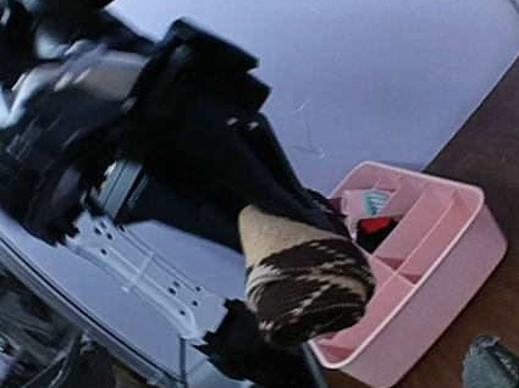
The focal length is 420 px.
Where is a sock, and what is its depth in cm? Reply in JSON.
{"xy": [310, 278], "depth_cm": 12.6}
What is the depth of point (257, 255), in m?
0.14
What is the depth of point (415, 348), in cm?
37.1
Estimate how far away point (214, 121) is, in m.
0.16
